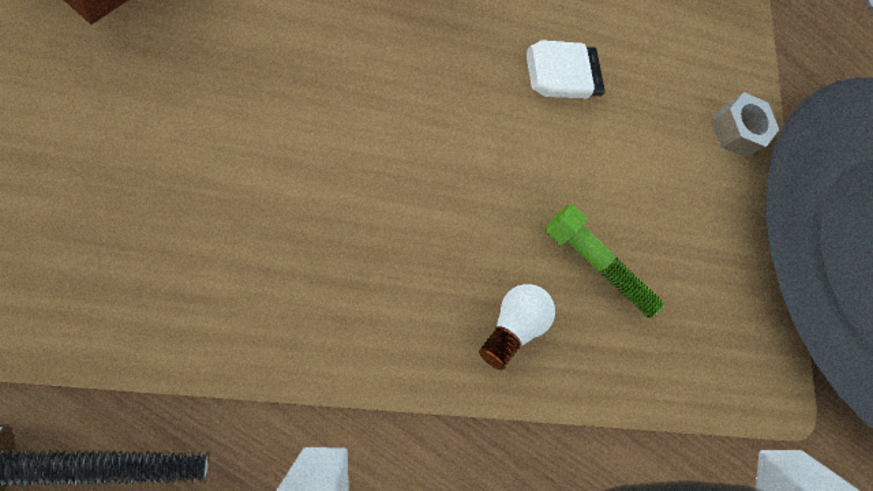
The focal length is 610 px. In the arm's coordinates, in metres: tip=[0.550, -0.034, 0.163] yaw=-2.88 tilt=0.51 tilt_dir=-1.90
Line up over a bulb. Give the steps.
Bulb: at (519, 323)
Where the gripper would land: (417, 449)
Error right in the image ~ 0.034 m
Error up in the image ~ 0.045 m
Image right, in the arm's axes = (cos(yaw), sin(yaw)) = (cos(-2.88), sin(-2.88)) = (-0.966, -0.259)
Image up, in the arm's axes = (-sin(yaw), cos(yaw)) = (0.259, -0.966)
Move = error right * image right + error up * image up = 0.034 * (-0.966, -0.259) + 0.045 * (0.259, -0.966) = (-0.021, -0.052) m
New position = tip + move = (0.550, -0.034) + (-0.021, -0.052) = (0.529, -0.086) m
Length of the move = sqrt((-0.021)**2 + (-0.052)**2) = 0.056 m
Lined up before moving (within 0.02 m)? 0.056 >= 0.02, so no
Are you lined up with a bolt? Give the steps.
Bolt: at (94, 465)
Where the gripper would land: (417, 449)
Error right in the image ~ -0.103 m
Error up in the image ~ -0.003 m
Image right, in the arm's axes = (cos(yaw), sin(yaw)) = (cos(-2.88), sin(-2.88)) = (-0.966, -0.259)
Image up, in the arm's axes = (-sin(yaw), cos(yaw)) = (0.259, -0.966)
Move = error right * image right + error up * image up = -0.103 * (-0.966, -0.259) + (-0.003) * (0.259, -0.966) = (0.099, 0.030) m
New position = tip + move = (0.550, -0.034) + (0.099, 0.030) = (0.649, -0.004) m
Length of the move = sqrt(0.099**2 + 0.030**2) = 0.103 m
Lined up (within 0.02 m)? 0.103 >= 0.02, so no
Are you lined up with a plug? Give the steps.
Plug: at (565, 70)
Where the gripper would land: (417, 449)
Error right in the image ~ 0.066 m
Error up in the image ~ 0.164 m
Image right, in the arm's axes = (cos(yaw), sin(yaw)) = (cos(-2.88), sin(-2.88)) = (-0.966, -0.259)
Image up, in the arm's axes = (-sin(yaw), cos(yaw)) = (0.259, -0.966)
Move = error right * image right + error up * image up = 0.066 * (-0.966, -0.259) + 0.164 * (0.259, -0.966) = (-0.021, -0.176) m
New position = tip + move = (0.550, -0.034) + (-0.021, -0.176) = (0.529, -0.210) m
Length of the move = sqrt((-0.021)**2 + (-0.176)**2) = 0.177 m
Lined up (within 0.02 m)? 0.177 >= 0.02, so no
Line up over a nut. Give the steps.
Nut: at (753, 119)
Where the gripper would land: (417, 449)
Error right in the image ~ 0.172 m
Error up in the image ~ 0.157 m
Image right, in the arm's axes = (cos(yaw), sin(yaw)) = (cos(-2.88), sin(-2.88)) = (-0.966, -0.259)
Image up, in the arm's axes = (-sin(yaw), cos(yaw)) = (0.259, -0.966)
Move = error right * image right + error up * image up = 0.172 * (-0.966, -0.259) + 0.157 * (0.259, -0.966) = (-0.125, -0.196) m
New position = tip + move = (0.550, -0.034) + (-0.125, -0.196) = (0.425, -0.230) m
Length of the move = sqrt((-0.125)**2 + (-0.196)**2) = 0.232 m
Lined up before moving (within 0.02 m)? 0.232 >= 0.02, so no
